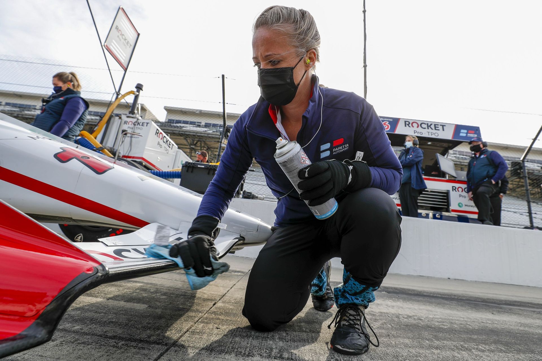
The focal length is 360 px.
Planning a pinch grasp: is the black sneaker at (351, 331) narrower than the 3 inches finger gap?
No.

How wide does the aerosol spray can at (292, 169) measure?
Approximately 2.7 inches.

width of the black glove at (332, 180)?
I'd say 3.9 inches.

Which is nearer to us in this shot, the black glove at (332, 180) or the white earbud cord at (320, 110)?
I'd say the black glove.

